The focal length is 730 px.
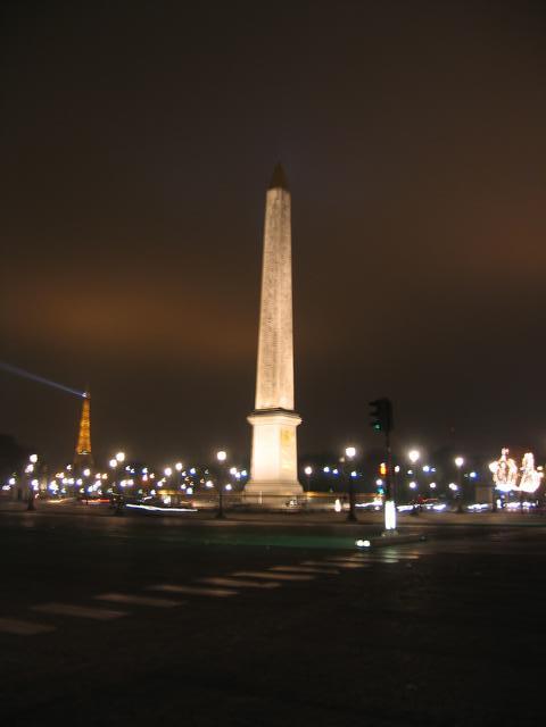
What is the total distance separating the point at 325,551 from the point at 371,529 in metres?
12.9

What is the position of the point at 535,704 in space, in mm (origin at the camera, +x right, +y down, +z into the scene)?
(2058, 2683, 5730)

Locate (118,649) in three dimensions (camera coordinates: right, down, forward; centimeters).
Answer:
(-162, 300, 766)

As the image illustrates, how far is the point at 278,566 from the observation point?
16.3 m

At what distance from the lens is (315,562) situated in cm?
1709

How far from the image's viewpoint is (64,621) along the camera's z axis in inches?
366

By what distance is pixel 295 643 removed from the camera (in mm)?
7906

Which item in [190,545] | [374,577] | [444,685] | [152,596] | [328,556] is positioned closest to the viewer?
[444,685]

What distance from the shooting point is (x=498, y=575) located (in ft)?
46.7

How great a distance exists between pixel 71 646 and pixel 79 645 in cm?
9

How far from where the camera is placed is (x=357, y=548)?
2180 centimetres

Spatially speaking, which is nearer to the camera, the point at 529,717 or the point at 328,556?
the point at 529,717

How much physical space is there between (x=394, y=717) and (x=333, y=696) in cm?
65

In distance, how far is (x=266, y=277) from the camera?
50.5m

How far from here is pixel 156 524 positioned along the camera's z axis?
128ft

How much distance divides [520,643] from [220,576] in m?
7.39

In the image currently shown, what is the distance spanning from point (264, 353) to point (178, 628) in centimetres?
4167

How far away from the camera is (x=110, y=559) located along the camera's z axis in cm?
1809

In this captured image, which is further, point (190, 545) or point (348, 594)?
point (190, 545)

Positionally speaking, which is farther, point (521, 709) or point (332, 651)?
point (332, 651)

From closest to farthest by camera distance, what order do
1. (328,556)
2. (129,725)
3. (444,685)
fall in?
(129,725) < (444,685) < (328,556)

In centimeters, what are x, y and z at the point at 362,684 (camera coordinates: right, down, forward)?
(77, 278, 631)

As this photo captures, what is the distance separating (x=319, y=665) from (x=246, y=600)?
4.15 meters
